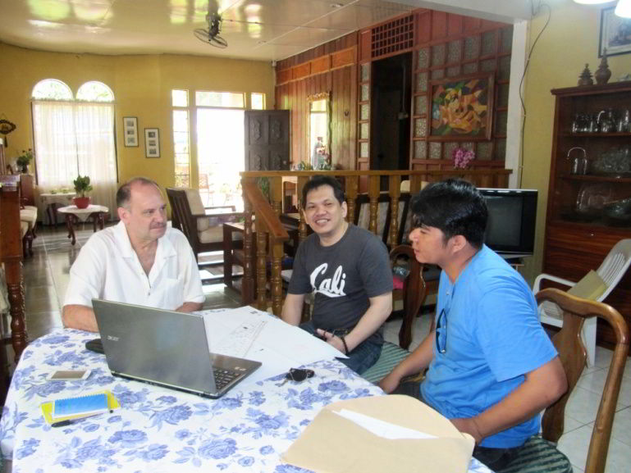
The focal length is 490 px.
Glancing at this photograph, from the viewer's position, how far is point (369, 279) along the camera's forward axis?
1.99 metres

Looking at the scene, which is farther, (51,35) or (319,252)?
(51,35)

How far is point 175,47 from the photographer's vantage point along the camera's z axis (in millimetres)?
8896

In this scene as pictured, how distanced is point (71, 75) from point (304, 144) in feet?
14.9

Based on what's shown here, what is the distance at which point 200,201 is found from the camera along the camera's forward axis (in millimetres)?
5667

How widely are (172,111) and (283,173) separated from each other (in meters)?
6.92

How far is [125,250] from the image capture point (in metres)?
1.85

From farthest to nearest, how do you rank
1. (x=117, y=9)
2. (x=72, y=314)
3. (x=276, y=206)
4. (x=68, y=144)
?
(x=68, y=144) → (x=117, y=9) → (x=276, y=206) → (x=72, y=314)

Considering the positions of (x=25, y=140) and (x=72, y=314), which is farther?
(x=25, y=140)

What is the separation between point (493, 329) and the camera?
47.1 inches

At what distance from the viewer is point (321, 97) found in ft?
28.0

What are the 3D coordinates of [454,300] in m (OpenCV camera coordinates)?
(0.38, 0.18, 1.36)

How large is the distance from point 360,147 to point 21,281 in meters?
5.68

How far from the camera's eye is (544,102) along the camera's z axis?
4.29 metres

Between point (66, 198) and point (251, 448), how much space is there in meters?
9.14

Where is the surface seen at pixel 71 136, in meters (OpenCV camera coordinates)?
(-4.65, -1.91, 9.43)

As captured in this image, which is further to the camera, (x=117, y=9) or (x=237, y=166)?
(x=237, y=166)

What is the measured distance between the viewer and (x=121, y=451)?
0.97 m

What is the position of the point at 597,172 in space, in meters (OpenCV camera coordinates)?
(2.13, -0.48, 3.73)

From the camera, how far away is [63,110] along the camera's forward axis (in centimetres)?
926

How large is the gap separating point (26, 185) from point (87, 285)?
25.6ft

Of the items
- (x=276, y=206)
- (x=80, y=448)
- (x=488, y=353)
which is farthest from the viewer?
(x=276, y=206)

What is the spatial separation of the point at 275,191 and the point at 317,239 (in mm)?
1508
